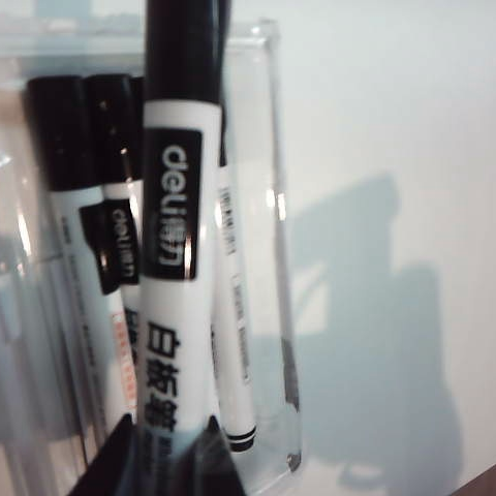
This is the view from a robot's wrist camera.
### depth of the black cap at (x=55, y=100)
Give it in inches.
4.9 inches

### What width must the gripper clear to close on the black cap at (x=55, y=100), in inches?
0.6 inches

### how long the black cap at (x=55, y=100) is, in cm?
3.0 centimetres

